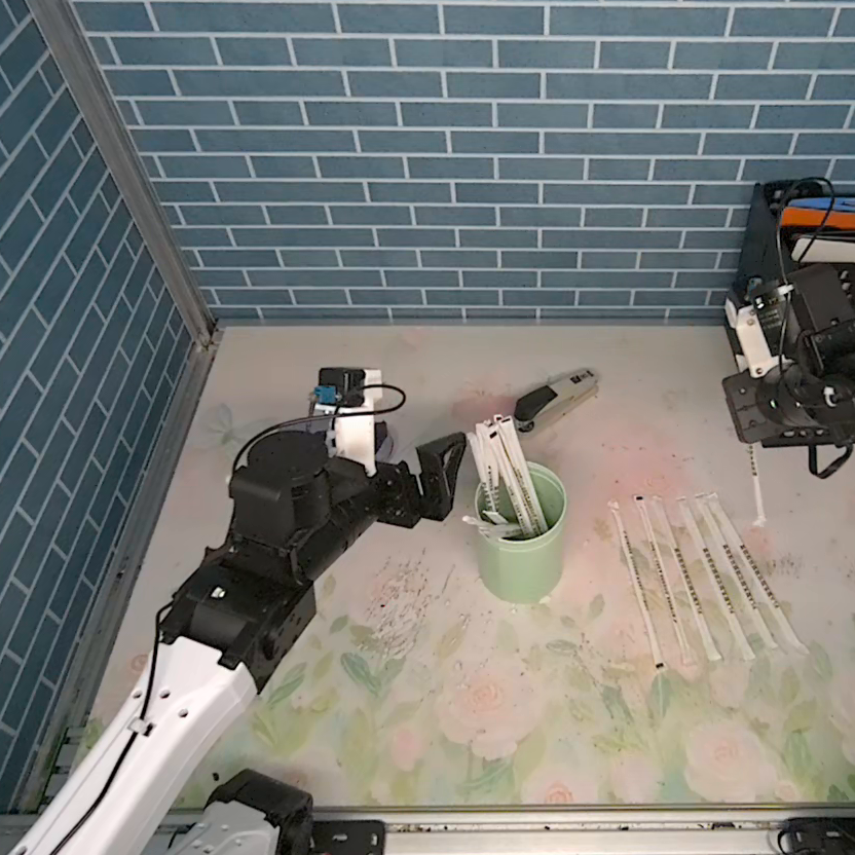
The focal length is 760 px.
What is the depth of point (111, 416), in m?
1.015
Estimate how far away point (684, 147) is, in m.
1.026
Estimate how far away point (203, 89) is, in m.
0.965
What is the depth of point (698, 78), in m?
0.955
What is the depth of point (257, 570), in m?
0.564
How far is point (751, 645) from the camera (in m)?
0.899
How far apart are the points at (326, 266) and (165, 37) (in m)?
0.380
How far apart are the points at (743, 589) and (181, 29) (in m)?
0.965
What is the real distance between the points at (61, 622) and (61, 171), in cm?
54.2
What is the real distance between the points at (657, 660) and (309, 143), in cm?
79.8
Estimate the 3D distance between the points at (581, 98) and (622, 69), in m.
0.063
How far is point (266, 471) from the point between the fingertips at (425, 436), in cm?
22.3
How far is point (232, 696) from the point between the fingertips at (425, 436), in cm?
30.5
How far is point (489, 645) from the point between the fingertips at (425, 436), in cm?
30.9
